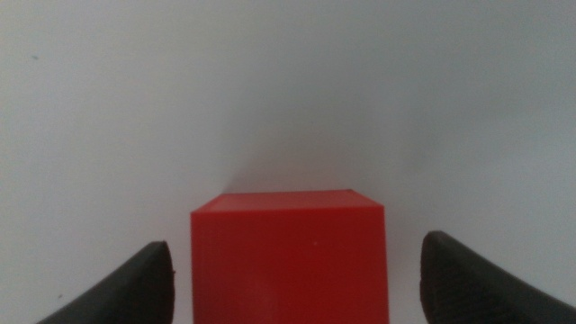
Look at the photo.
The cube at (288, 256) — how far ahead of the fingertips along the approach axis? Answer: 0.6 cm
